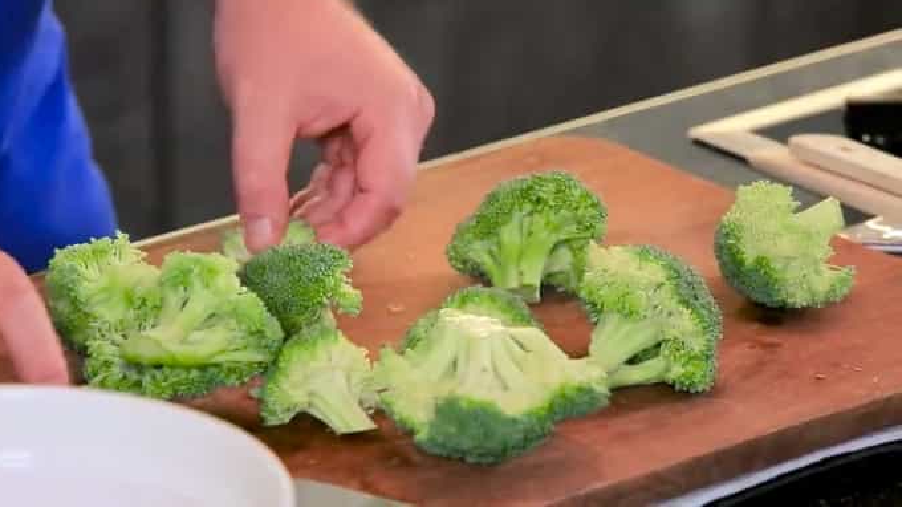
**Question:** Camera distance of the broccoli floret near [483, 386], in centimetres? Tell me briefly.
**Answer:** The broccoli floret near [483, 386] is at a depth of 121.1 cm.

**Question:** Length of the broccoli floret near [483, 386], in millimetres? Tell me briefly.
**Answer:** End to end, the broccoli floret near [483, 386] spans about 100 mm.

